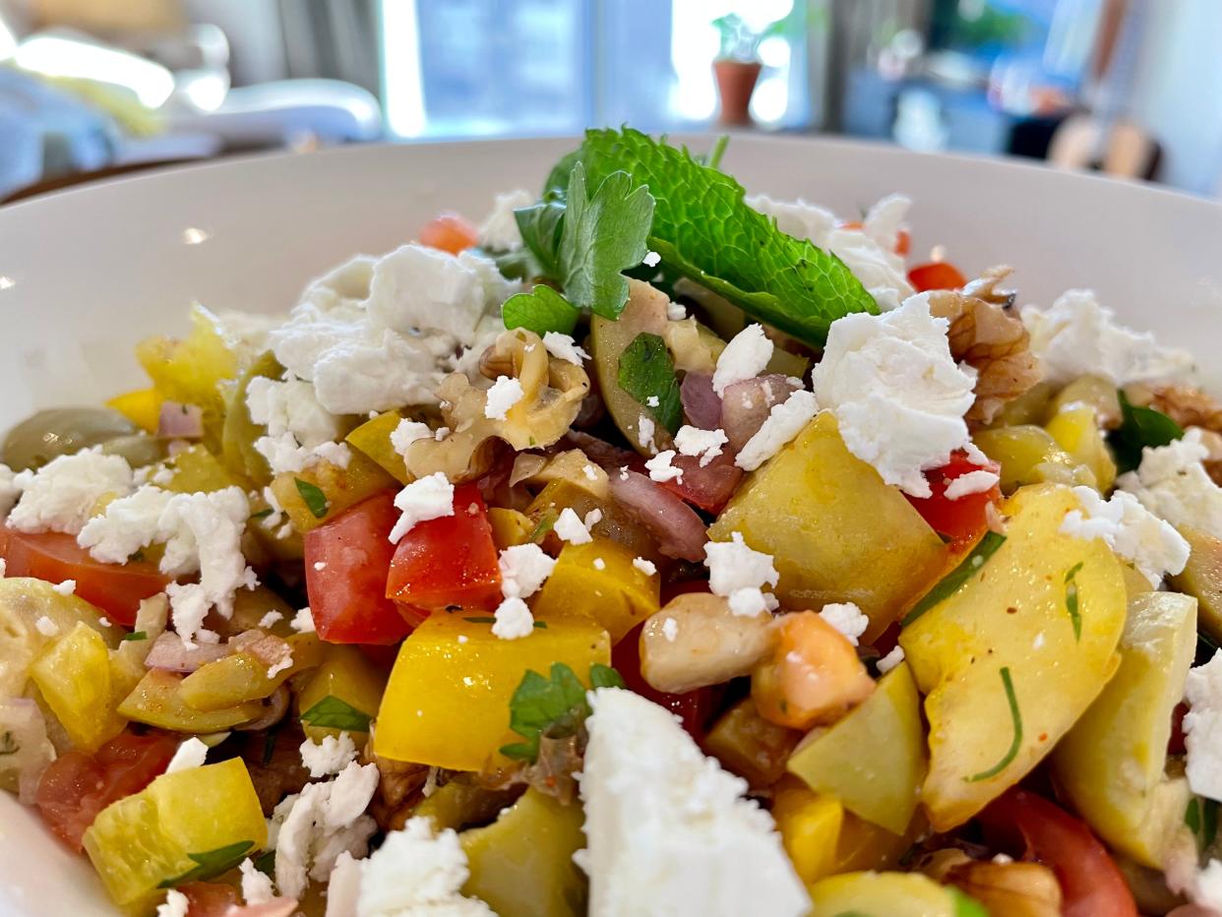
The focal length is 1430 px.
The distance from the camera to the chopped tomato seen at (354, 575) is 0.184 m.
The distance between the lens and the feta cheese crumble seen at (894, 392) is 0.177 m.
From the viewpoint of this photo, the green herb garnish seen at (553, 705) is 0.165 m away.
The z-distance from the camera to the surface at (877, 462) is 0.175 m.
